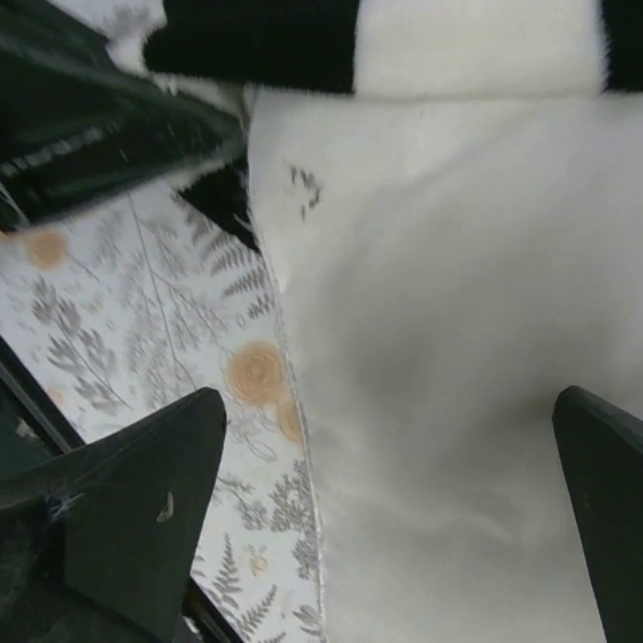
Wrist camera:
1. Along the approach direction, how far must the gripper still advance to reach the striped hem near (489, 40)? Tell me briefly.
About 7.7 centimeters, forward only.
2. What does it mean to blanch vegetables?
Boil briefly, then cool in ice water.
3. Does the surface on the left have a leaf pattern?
Yes, it does.
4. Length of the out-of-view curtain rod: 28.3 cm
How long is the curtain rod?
The curtain rod is 28.3 cm long.
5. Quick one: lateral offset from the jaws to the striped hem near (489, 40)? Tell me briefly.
Looks like 2.7 centimeters to the right.
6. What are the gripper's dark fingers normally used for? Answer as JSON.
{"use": "grasping and holding objects"}
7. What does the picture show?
Dark gripper fingers are over a white fabric with a black-and-white band, lying on a surface printed with plants and orange circles.
